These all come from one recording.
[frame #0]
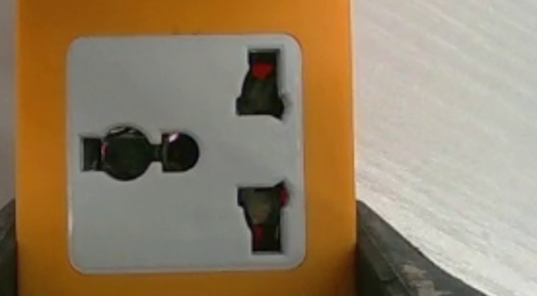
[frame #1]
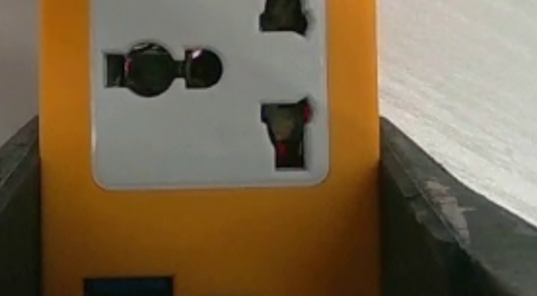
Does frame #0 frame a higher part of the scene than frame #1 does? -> yes
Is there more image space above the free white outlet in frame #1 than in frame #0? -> no
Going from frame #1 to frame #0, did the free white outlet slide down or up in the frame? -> down
